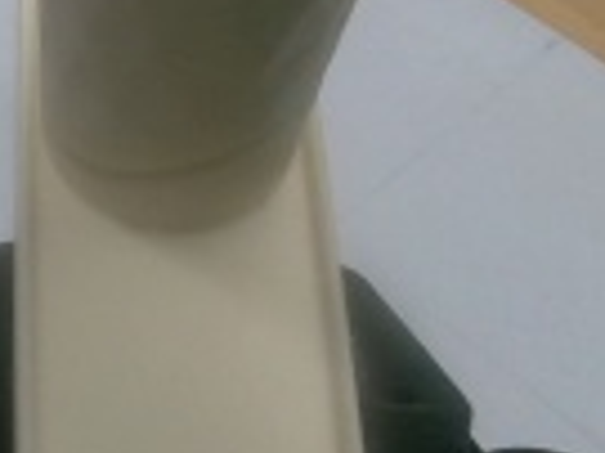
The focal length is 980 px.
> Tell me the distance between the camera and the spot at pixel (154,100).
Somewhere near 8.1 cm.
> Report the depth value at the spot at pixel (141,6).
Close to 7.4 cm.
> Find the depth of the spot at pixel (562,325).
29.7 cm, roughly.
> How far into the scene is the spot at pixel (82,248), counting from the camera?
About 8.6 cm from the camera.
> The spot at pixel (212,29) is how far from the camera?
7.5 cm.
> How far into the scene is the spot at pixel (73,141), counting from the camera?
That's 8.8 cm.
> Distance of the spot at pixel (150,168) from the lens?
It's about 8.8 cm away.
